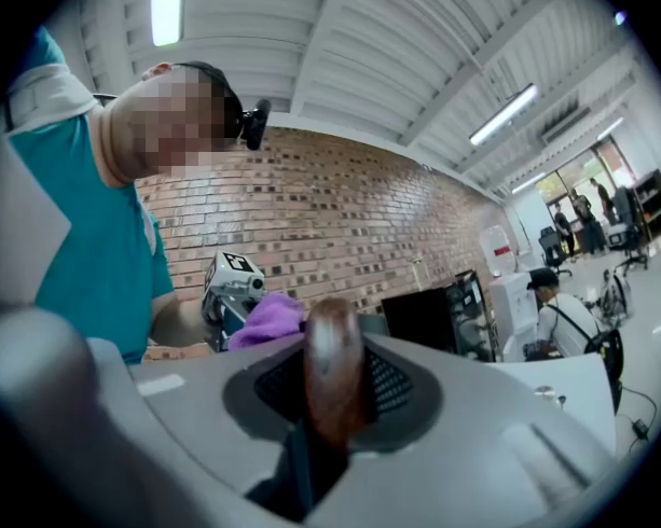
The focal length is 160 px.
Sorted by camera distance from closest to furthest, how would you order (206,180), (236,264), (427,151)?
1. (236,264)
2. (206,180)
3. (427,151)

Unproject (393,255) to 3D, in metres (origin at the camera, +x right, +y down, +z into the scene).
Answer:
(0.420, -0.052, 1.044)

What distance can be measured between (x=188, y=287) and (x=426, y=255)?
1.527 metres

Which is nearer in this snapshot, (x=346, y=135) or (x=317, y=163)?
(x=317, y=163)

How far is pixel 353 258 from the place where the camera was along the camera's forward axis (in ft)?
3.042

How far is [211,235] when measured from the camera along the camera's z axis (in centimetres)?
68.7

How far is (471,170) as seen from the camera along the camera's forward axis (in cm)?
247.7

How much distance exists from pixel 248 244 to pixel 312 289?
15.08 inches

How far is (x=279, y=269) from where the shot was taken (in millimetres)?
764

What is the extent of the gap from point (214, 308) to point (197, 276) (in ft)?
1.920

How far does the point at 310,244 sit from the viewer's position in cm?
85.6

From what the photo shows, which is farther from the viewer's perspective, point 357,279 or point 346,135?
point 346,135

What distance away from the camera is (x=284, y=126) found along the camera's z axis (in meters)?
1.059

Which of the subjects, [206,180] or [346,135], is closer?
[206,180]

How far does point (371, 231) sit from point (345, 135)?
1.061m

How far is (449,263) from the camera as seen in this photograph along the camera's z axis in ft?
4.203

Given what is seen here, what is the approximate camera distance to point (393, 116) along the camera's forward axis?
4.780 feet

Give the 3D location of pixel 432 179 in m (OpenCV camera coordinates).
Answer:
(1.295, -1.064, 1.688)

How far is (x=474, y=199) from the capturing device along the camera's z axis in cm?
222.8

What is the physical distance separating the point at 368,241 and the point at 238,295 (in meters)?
0.882

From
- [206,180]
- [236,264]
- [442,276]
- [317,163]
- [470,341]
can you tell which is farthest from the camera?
[442,276]

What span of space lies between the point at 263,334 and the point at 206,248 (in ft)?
2.499

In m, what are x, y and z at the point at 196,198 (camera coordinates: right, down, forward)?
(-0.722, -0.340, 0.695)
